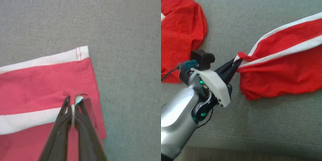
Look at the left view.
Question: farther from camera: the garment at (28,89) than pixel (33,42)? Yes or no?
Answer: No.

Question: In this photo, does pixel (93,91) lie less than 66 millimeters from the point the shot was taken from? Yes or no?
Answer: No.

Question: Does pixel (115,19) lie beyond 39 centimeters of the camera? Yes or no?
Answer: No.

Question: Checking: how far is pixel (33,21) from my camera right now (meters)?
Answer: 0.210 meters.

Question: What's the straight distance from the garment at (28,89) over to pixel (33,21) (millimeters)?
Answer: 138 millimeters.

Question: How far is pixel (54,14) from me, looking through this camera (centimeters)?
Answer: 20.8 centimeters.

